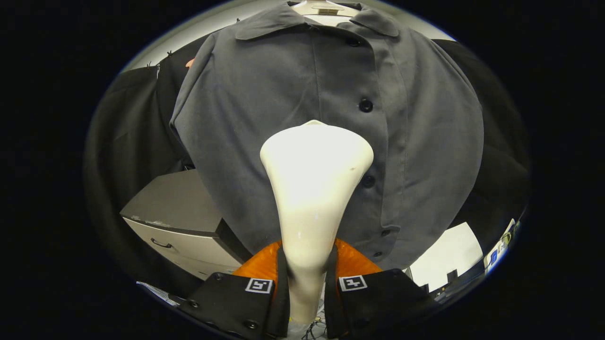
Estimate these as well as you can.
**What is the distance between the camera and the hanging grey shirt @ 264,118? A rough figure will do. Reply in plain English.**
From the viewpoint of this photo, the hanging grey shirt @ 264,118 is 14 cm away.

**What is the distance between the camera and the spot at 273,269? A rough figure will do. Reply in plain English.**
From the viewpoint of this photo, the spot at 273,269 is 8 cm away.

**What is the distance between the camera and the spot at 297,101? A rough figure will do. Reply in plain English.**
From the viewpoint of this photo, the spot at 297,101 is 14 cm away.

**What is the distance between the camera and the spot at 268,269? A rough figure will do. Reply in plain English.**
From the viewpoint of this photo, the spot at 268,269 is 8 cm away.

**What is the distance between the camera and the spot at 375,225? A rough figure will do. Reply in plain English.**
From the viewpoint of this photo, the spot at 375,225 is 20 cm away.

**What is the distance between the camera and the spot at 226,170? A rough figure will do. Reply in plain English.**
From the viewpoint of this photo, the spot at 226,170 is 16 cm away.

